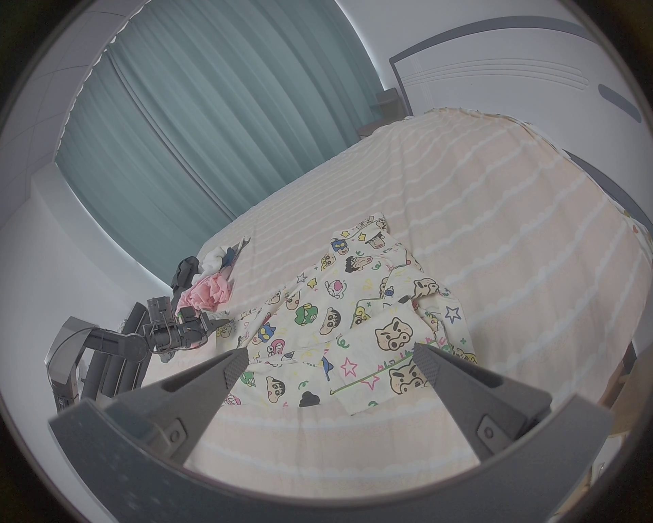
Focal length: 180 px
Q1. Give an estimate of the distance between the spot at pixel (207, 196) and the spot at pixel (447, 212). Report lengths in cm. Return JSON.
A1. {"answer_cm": 179.2}

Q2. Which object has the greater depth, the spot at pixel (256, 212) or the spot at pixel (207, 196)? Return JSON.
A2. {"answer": "spot at pixel (207, 196)"}

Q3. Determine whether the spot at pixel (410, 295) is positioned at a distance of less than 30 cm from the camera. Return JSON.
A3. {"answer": true}

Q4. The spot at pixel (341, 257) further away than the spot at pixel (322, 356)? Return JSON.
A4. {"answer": true}

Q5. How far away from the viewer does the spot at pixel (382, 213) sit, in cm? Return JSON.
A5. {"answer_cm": 44.8}

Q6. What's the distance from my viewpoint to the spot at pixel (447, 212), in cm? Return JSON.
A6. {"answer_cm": 32.7}

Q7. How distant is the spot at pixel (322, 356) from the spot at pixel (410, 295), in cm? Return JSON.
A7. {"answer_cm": 15.9}

